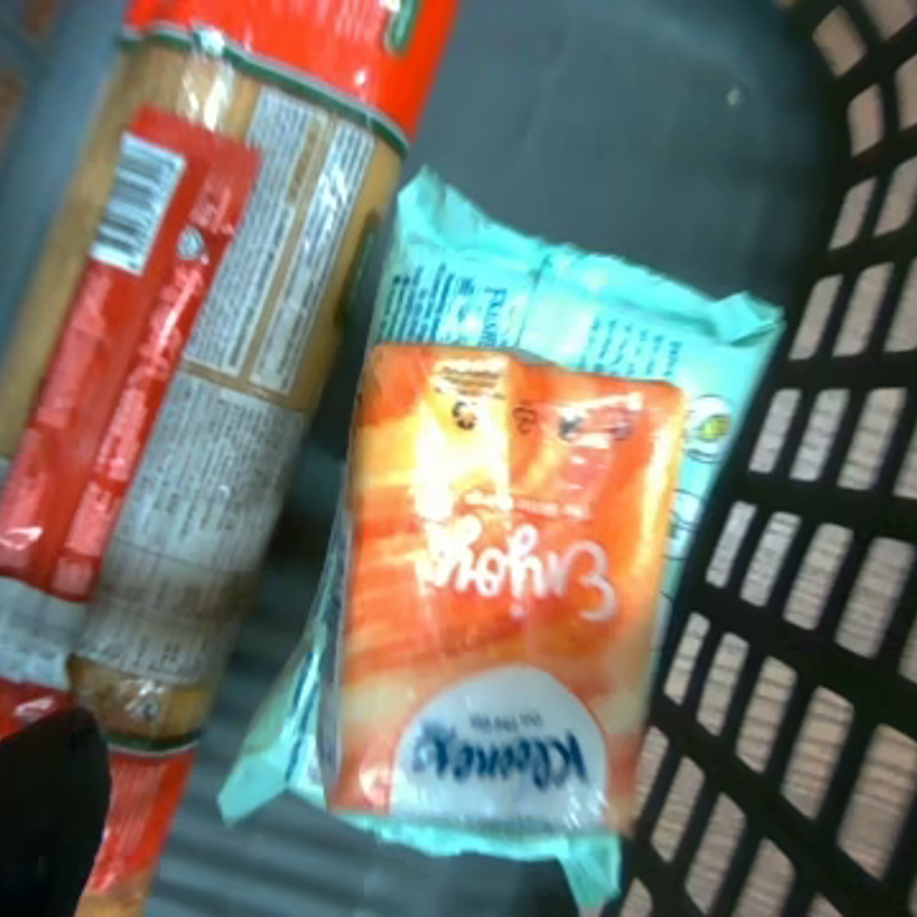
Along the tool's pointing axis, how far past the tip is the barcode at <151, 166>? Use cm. 15.3 cm
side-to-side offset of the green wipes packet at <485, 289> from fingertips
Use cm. Left: 0.8 cm
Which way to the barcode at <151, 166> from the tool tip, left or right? Left
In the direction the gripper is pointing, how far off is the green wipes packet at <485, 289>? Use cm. 8.2 cm
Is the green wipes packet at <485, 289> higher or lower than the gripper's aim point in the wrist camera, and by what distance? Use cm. Up: 3.3 cm
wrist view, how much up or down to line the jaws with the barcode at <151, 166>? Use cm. Up: 4.7 cm
